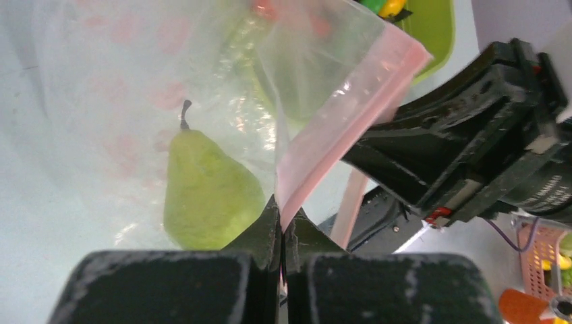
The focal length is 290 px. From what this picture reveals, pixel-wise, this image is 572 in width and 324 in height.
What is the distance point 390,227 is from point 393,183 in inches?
13.49

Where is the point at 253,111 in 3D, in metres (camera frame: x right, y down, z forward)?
(-0.040, -0.059, 0.338)

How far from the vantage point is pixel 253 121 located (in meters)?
0.340

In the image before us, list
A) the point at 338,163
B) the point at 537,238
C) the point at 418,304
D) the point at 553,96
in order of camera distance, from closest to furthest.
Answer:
the point at 418,304
the point at 553,96
the point at 338,163
the point at 537,238

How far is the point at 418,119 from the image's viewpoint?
0.174m

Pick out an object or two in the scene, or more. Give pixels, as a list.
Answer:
- green pear (209,192)
- zipper (351,111)

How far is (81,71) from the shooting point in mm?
287

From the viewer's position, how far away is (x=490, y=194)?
0.159 m

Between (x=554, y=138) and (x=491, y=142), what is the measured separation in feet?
0.091

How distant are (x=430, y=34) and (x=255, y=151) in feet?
1.136

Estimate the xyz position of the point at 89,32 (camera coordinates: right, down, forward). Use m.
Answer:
(-0.199, -0.131, 0.288)

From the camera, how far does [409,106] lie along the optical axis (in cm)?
19.0

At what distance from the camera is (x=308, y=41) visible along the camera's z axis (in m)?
0.305

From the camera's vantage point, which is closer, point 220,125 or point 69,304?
point 69,304

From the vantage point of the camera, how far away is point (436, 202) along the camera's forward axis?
181 mm

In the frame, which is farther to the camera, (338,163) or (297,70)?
(338,163)

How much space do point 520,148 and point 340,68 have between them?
0.195 m

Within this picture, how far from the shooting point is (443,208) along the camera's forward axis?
0.596ft
